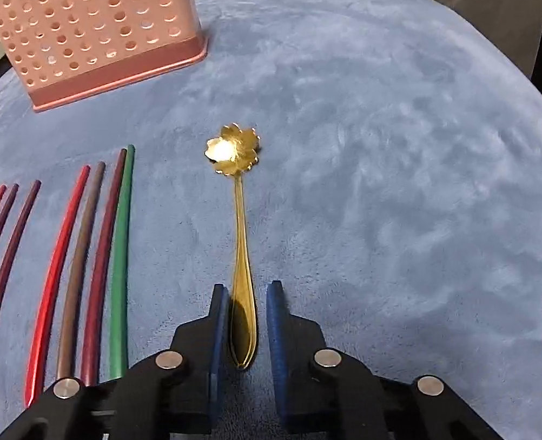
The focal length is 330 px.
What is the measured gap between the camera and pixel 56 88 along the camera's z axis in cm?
24.6

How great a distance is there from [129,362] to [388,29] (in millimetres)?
323

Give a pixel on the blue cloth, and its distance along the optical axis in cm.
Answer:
(409, 173), 15.5 cm

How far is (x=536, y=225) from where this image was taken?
0.417 feet

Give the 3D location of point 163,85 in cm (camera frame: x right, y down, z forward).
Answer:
(-8.4, -10.6, 24.0)

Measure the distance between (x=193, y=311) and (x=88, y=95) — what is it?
0.236m

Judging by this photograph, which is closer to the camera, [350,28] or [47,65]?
[47,65]

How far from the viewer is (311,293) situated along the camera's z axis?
0.125 meters

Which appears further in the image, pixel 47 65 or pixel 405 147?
pixel 47 65

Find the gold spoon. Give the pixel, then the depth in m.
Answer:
(239, 228), 0.148 m

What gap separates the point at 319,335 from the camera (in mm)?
91

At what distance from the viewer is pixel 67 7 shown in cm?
18.9

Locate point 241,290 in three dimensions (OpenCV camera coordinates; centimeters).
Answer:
(-1.1, 2.8, 12.9)

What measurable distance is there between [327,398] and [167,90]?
233 mm

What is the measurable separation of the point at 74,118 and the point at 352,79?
8.65 inches

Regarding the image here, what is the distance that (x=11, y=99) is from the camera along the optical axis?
308 mm

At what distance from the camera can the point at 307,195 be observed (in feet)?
0.507

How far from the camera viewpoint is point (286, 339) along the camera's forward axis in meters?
0.089

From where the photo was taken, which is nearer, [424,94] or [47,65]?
[424,94]
